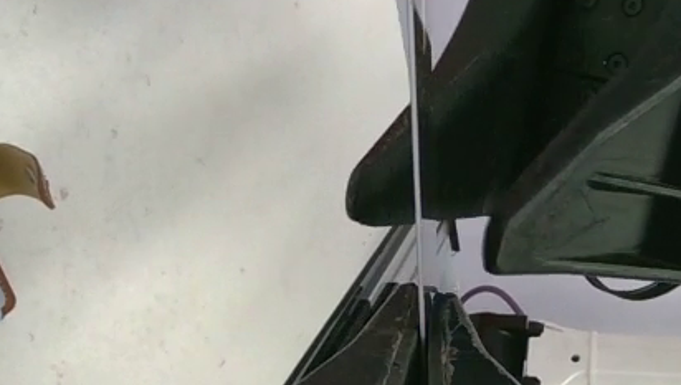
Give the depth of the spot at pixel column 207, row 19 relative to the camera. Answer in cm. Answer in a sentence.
In this image, the depth of the spot at pixel column 207, row 19 is roughly 43.8 centimeters.
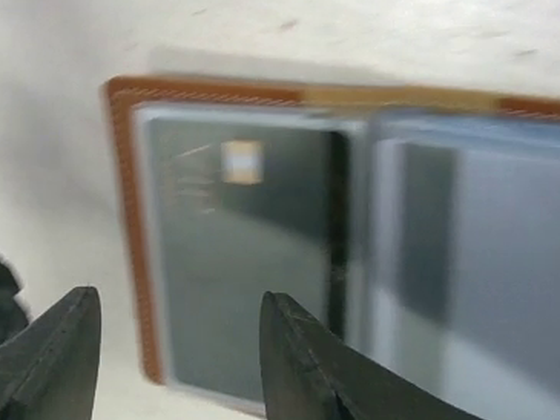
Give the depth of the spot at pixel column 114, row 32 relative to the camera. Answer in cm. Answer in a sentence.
In this image, the depth of the spot at pixel column 114, row 32 is roughly 19.3 centimeters.
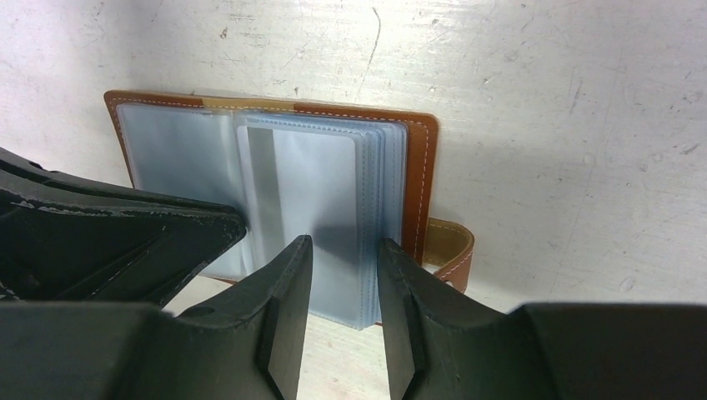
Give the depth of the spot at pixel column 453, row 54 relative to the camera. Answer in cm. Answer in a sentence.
In this image, the depth of the spot at pixel column 453, row 54 is roughly 12.1 centimeters.
